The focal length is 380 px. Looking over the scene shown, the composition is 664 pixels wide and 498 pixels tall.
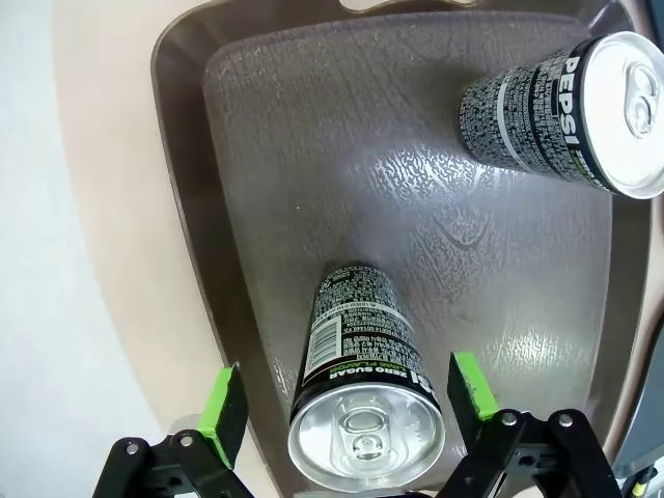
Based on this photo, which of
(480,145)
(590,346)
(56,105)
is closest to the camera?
(480,145)

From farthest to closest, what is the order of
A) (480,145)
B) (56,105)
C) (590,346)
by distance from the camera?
(590,346)
(56,105)
(480,145)

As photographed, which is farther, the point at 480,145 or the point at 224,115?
the point at 224,115

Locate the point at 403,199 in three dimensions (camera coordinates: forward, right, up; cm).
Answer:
(20.7, 4.0, 3.1)

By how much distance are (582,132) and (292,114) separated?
14.8 centimetres

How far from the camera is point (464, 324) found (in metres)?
0.230

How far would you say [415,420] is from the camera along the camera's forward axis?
0.361ft

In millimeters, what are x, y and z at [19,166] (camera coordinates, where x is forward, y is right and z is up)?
(202, -229, 64)

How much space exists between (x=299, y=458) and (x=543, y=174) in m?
0.140

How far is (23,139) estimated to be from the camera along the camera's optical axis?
7.70 inches

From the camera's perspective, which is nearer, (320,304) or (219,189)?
(320,304)

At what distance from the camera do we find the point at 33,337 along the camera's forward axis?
24.7 cm

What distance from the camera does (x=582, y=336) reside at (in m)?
0.236

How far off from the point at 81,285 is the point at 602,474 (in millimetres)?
297

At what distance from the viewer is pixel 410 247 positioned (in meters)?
0.215

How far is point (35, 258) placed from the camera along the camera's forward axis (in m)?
0.224

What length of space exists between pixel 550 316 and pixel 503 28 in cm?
19.1

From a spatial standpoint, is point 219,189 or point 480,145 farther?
point 219,189

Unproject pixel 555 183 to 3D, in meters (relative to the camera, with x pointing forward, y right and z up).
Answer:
(0.202, 0.139, 0.044)

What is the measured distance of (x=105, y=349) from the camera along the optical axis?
0.244 metres

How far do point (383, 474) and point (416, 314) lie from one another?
4.86 inches

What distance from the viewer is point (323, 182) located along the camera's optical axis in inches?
8.04

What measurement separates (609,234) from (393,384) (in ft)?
0.691
